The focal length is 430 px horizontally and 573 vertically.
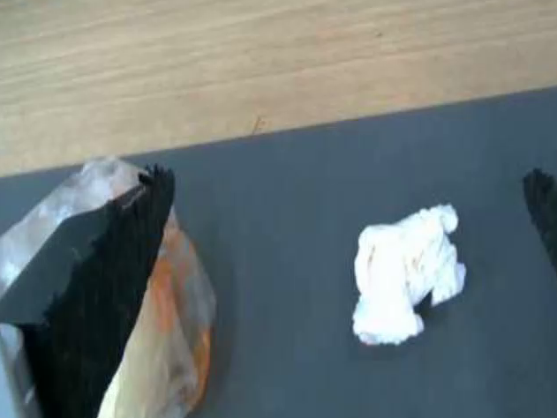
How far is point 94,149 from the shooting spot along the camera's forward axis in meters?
0.28

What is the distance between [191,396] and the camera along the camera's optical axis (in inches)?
7.28

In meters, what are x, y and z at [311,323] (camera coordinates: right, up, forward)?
(0.016, -0.041, 0.206)

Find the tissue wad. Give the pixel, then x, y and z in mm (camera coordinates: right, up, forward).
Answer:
(407,275), at (57, -22, 185)

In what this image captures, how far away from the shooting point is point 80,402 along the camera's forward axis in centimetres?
8.2

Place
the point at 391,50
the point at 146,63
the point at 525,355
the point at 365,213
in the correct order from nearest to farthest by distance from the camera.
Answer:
the point at 525,355, the point at 365,213, the point at 391,50, the point at 146,63

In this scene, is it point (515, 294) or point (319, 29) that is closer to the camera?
point (515, 294)

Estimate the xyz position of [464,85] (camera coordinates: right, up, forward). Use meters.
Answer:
(0.113, 0.056, 0.248)

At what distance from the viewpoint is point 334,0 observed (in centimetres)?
29.8

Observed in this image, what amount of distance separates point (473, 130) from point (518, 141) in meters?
0.02

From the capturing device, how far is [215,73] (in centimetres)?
29.1

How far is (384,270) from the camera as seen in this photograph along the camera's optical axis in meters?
0.19

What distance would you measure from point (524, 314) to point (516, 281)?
1.2 centimetres

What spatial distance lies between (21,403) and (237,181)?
185 millimetres

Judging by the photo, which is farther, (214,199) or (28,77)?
(28,77)

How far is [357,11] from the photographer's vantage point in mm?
290

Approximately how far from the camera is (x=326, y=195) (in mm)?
232

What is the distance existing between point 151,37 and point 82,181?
0.413 feet
